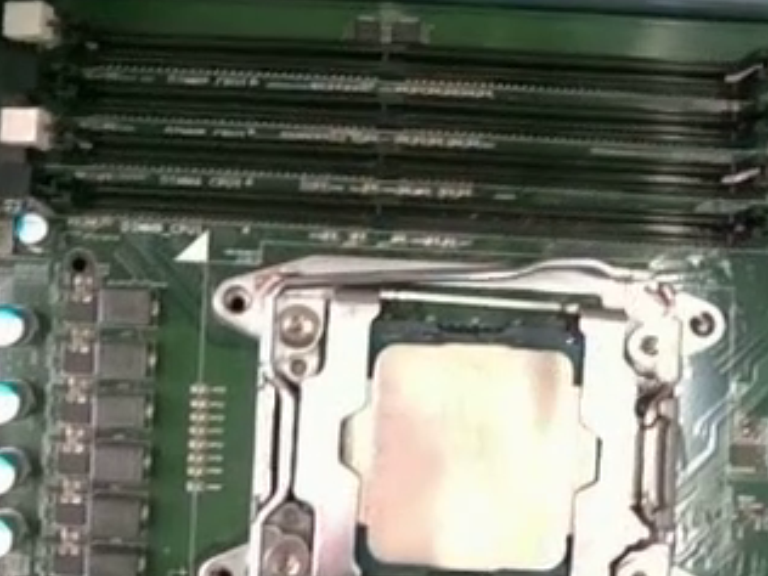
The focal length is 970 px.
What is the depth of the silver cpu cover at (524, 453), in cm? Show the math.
True span: about 8.2 cm
Endpoints: (256, 439), (673, 461)
Span in pixels = sqrt((673 - 256)^2 + (461 - 439)^2) = 418 px
Depth = focal length * true span / span in pixels = 970 * 8.2 / 418 = 19.0 cm
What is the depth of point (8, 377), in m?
0.193
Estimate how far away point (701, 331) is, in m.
0.195
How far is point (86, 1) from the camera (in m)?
0.194
